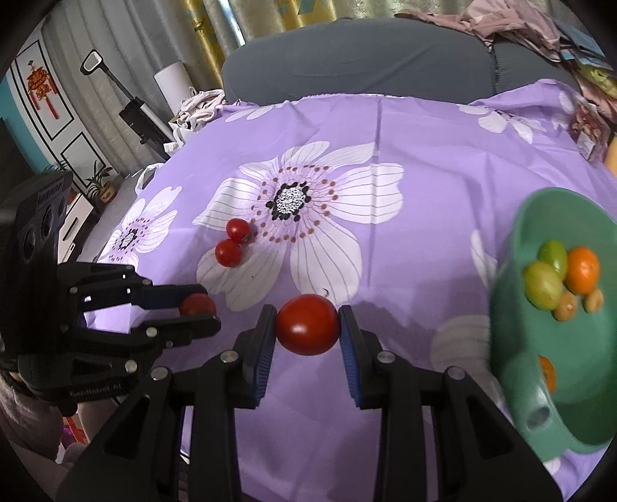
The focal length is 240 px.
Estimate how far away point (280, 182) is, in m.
0.266
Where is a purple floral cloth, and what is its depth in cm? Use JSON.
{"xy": [380, 204], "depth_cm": 21.6}
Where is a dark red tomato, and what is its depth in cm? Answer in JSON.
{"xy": [307, 321], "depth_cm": 10.4}
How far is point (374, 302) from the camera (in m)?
0.171
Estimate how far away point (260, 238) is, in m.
0.251
